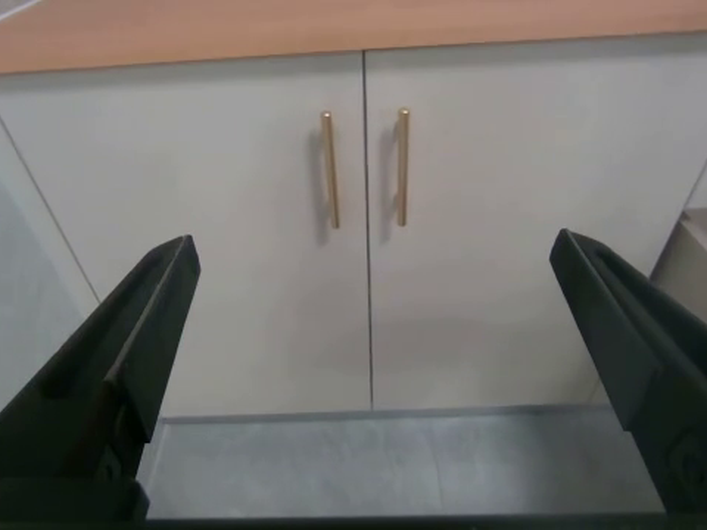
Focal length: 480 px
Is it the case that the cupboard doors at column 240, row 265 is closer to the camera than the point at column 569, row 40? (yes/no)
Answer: no
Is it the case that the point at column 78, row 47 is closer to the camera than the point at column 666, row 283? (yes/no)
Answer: yes
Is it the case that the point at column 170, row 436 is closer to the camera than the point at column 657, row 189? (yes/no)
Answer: no
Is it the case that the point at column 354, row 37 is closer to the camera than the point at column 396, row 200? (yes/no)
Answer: yes
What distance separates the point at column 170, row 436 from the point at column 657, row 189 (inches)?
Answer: The vector from the point at column 170, row 436 to the point at column 657, row 189 has a length of 39.2 in.
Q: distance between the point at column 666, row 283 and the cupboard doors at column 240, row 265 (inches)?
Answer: The Euclidean distance from the point at column 666, row 283 to the cupboard doors at column 240, row 265 measures 23.6 in.
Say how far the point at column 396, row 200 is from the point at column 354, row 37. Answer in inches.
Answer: Going straight from the point at column 396, row 200 to the point at column 354, row 37 covers 7.5 in.
